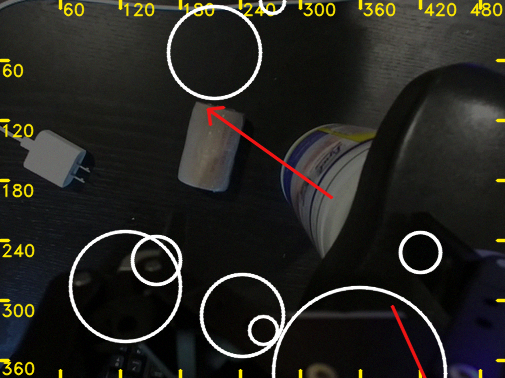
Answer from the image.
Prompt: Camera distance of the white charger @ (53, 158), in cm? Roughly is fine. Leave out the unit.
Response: 38

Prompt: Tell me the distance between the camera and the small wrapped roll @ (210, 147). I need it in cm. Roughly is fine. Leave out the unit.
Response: 37

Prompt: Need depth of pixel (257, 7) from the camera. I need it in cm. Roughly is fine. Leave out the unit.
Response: 39

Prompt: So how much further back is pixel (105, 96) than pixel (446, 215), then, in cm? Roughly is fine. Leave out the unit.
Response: 23

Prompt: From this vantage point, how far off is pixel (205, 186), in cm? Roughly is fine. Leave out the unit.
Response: 38

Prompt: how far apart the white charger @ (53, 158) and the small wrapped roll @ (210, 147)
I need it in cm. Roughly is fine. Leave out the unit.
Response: 16

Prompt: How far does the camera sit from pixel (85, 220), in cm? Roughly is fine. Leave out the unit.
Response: 43

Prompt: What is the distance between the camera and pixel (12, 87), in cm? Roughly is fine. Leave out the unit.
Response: 39

